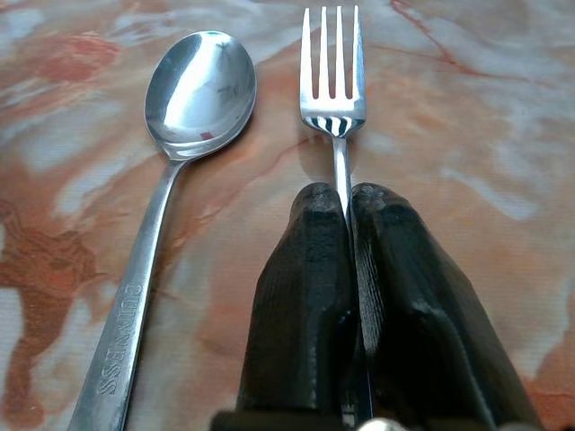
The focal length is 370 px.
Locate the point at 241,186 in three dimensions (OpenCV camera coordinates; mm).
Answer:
(-14, -8, 117)

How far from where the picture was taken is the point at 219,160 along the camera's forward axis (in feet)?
0.396

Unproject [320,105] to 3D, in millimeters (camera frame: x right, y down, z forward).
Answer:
(12, -35, 119)

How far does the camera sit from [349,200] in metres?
0.099

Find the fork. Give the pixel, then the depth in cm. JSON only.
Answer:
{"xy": [333, 108], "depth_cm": 11.9}

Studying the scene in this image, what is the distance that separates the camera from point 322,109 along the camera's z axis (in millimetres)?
119

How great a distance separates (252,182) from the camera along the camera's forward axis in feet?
0.384

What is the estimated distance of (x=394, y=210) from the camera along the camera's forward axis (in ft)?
0.239

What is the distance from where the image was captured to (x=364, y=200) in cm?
8.4

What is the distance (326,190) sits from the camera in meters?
0.093

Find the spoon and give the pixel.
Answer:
(199, 91)

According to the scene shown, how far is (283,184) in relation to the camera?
0.118 metres
